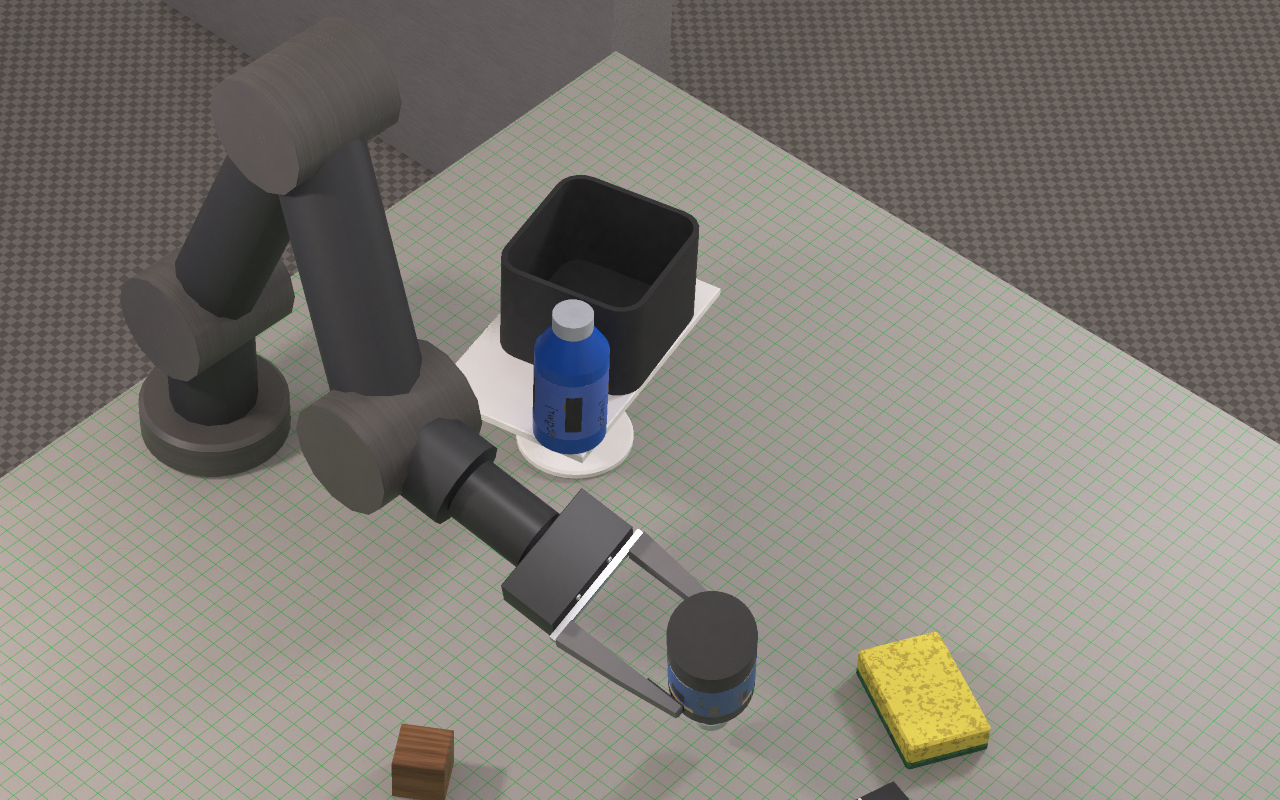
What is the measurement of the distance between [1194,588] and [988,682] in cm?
18.9

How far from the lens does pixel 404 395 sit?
2.502 metres

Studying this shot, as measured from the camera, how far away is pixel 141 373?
3901 mm

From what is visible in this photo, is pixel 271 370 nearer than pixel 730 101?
Yes

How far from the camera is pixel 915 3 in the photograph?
439.9cm

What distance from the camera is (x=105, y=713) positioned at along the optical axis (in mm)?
2601

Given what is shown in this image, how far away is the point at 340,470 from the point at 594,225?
1.155ft

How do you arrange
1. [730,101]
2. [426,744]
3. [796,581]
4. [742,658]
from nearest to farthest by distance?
[742,658], [426,744], [796,581], [730,101]

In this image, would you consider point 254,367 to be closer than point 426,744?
No

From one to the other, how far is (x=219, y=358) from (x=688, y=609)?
0.495 metres

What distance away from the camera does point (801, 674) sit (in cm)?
265.1

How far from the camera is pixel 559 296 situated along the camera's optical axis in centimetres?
265.3

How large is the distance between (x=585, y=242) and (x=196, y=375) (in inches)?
12.58

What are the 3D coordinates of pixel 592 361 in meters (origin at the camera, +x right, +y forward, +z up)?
(-0.034, 2.597, 0.028)

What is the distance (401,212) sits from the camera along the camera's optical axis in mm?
2991

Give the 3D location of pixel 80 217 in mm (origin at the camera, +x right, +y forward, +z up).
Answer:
(-629, 4073, 205)

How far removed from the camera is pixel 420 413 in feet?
8.209
